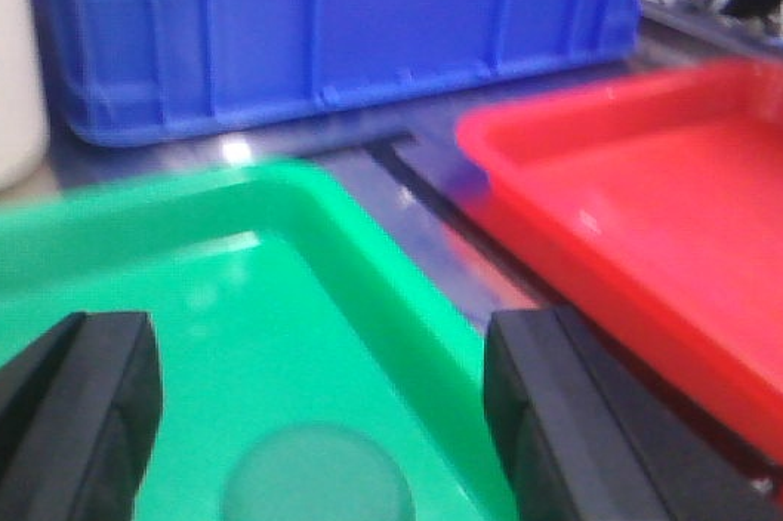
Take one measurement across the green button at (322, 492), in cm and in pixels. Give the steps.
Real size ≈ 3.7 cm
Endpoints: (225, 492), (409, 492)
Size in pixels = 409 - 225 = 184 px
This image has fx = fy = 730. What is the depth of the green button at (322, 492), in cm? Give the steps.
Depth = focal length × real size / size in pixels = 730 × 3.7 / 184 = 14.7 cm
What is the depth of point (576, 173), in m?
0.414
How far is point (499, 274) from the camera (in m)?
0.333
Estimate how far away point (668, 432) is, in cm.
8.2
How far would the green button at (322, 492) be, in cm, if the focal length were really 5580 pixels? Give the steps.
Depth = focal length × real size / size in pixels = 5580 × 3.7 / 184 = 112.2 cm
